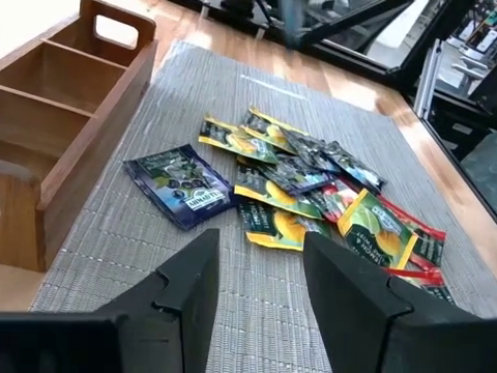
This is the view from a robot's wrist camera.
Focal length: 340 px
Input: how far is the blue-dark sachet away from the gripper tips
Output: 17 cm.
